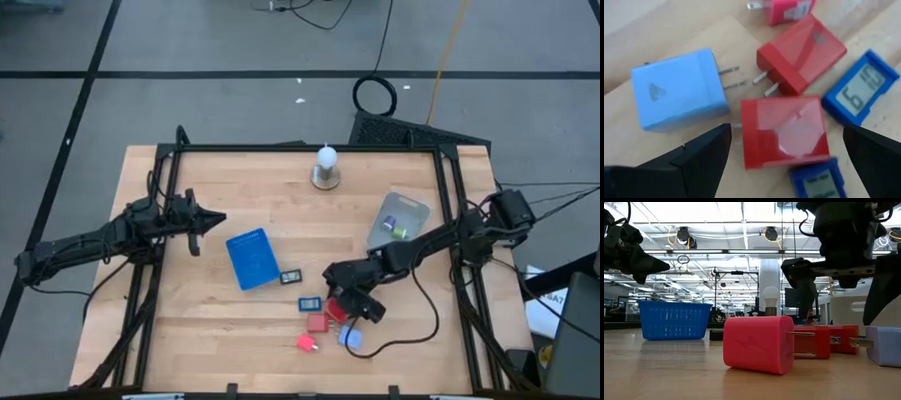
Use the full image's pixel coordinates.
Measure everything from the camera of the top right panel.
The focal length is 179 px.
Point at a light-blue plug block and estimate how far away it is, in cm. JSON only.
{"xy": [678, 87], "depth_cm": 11.3}
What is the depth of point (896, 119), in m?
0.154
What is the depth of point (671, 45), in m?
0.155
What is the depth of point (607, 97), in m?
0.139
